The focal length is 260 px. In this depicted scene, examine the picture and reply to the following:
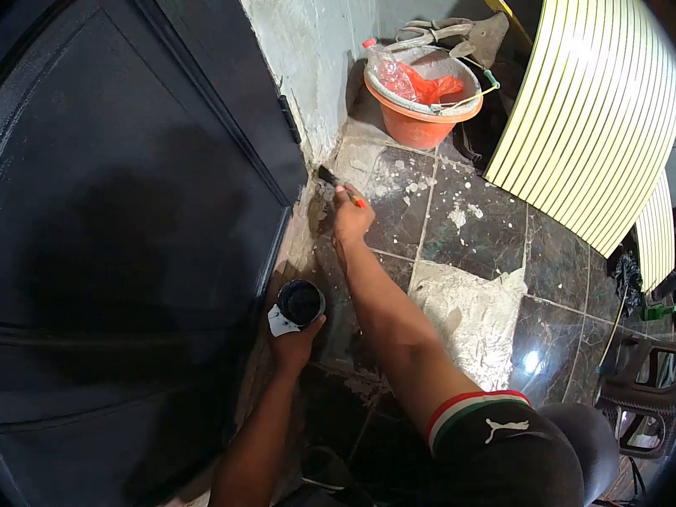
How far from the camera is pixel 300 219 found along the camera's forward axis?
2.118 feet

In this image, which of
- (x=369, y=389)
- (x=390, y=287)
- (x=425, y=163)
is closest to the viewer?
(x=390, y=287)

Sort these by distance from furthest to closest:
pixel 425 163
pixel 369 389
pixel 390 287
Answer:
pixel 425 163, pixel 369 389, pixel 390 287

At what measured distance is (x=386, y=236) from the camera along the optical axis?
2.061 ft

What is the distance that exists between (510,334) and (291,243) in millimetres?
610

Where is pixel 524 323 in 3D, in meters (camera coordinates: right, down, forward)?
(0.498, 0.182, 0.540)

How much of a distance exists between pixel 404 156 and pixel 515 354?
0.61 meters

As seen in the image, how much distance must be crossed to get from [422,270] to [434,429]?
42.1 cm

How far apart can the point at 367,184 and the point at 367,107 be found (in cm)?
26.5

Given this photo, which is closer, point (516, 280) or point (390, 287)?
point (390, 287)

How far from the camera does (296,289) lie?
57.0 centimetres

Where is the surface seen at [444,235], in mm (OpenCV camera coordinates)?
(267, -44, 612)

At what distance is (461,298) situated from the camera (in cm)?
57.6

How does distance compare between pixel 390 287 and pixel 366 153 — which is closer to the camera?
pixel 390 287

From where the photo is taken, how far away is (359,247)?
18.33 inches

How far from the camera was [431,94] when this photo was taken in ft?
1.81

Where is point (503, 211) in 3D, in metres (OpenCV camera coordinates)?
(0.456, -0.116, 0.605)

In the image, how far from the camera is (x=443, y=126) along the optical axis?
0.53 meters

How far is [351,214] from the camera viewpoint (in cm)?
49.0

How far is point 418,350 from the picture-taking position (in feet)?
1.09

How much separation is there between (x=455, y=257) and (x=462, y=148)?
322 mm

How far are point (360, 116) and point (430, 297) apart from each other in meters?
0.55

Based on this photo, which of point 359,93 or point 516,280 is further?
point 359,93
